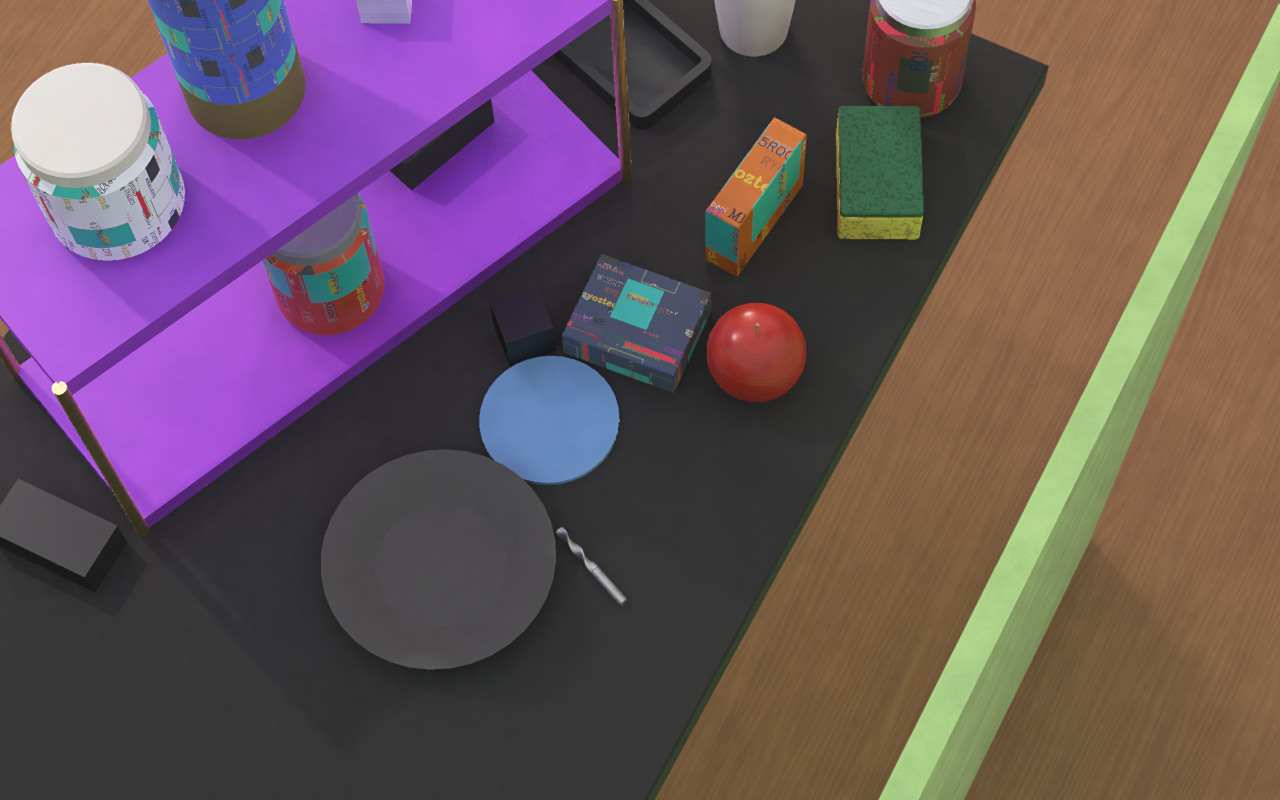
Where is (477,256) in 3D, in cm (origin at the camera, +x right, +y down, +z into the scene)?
(-11.6, -10.2, 161.5)

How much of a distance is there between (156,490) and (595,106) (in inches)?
16.97

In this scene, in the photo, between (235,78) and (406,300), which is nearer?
(235,78)

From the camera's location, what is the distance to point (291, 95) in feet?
4.610

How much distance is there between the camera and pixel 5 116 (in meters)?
2.623

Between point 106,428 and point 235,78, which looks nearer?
point 235,78

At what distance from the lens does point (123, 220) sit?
1.337 m

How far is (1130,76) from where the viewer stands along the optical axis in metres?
2.609

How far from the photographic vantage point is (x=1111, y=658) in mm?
2309

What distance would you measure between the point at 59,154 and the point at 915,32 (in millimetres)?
603

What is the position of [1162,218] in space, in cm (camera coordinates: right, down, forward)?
(58.2, -20.2, 252.8)

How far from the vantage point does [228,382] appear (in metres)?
1.576

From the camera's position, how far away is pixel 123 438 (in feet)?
5.118

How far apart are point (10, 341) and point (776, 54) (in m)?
0.598

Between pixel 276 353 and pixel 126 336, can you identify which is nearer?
pixel 126 336

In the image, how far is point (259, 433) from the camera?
1559mm

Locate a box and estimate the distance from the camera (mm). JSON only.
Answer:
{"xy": [637, 323], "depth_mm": 1574}

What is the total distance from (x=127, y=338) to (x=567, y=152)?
0.414 m
